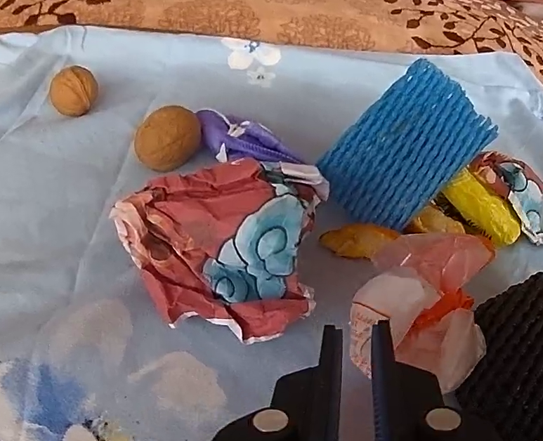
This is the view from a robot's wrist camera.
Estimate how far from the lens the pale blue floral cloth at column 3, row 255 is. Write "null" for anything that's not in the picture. 18.6 centimetres.
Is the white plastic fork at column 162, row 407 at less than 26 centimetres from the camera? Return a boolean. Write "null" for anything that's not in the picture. null
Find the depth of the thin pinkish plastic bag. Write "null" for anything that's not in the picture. 14.1 centimetres.
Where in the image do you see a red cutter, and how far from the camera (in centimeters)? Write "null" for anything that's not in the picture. null
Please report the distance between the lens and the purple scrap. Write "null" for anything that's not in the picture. 22.4 centimetres.
